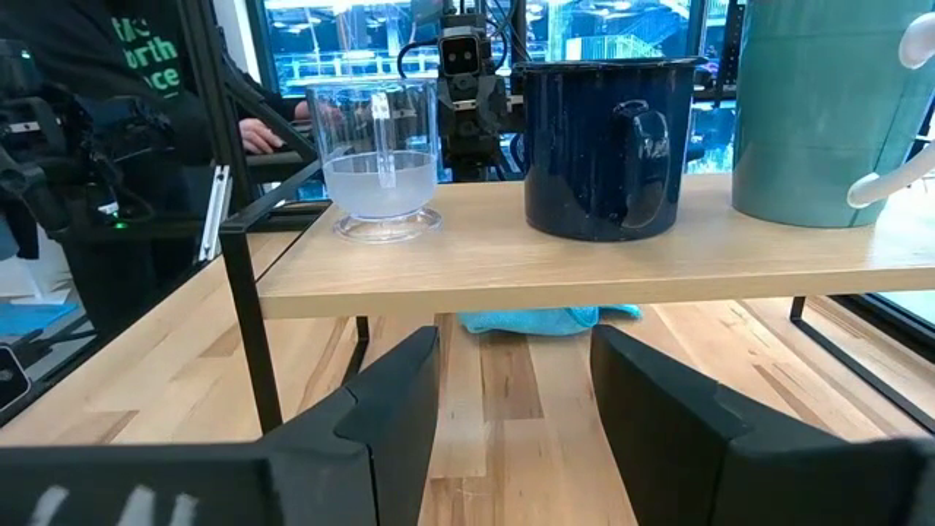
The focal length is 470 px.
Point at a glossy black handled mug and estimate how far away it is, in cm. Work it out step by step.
Position in the image: (608, 108)
Edge pixels: (613, 61), (616, 240)
Apparent span = √((616 - 613)² + (240 - 61)²) = 179 px
Actual span ≈ 8.8 cm
Distance = focal length · actual span / apparent span = 470 · 8.8 / 179 = 23.1 cm
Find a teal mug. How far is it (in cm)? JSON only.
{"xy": [836, 82], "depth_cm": 22.9}
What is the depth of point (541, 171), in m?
0.255
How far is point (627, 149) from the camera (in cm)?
21.7
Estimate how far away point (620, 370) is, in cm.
8.8
